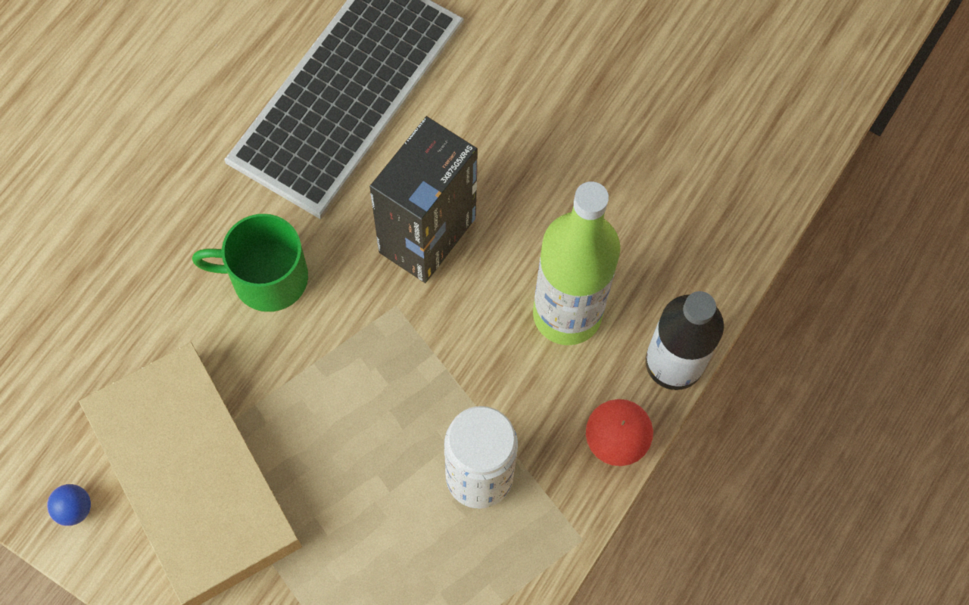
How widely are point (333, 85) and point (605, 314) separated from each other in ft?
1.349

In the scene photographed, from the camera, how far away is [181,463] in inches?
56.40

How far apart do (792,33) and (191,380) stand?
2.653 ft

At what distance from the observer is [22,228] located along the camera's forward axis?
5.142ft

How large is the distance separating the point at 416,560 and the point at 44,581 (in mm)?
930

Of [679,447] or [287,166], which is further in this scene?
[679,447]

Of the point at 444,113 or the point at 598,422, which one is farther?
the point at 444,113

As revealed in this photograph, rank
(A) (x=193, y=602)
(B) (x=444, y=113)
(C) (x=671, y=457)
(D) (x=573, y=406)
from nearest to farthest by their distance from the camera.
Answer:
1. (A) (x=193, y=602)
2. (D) (x=573, y=406)
3. (B) (x=444, y=113)
4. (C) (x=671, y=457)

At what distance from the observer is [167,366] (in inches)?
57.82

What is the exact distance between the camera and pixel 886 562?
2169 millimetres

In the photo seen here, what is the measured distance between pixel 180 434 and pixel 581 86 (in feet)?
1.998

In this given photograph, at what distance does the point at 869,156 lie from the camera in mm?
2415

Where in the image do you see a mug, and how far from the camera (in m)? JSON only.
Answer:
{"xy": [260, 262], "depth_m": 1.554}

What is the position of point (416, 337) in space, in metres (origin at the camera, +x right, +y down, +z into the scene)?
(-0.074, 0.038, 1.530)

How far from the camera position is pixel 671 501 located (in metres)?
2.198

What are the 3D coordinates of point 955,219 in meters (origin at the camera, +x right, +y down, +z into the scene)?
(0.796, -0.140, 2.376)

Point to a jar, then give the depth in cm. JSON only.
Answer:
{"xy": [480, 457], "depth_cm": 132.6}

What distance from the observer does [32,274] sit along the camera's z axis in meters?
1.548

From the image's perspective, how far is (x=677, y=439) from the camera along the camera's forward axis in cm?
223.3
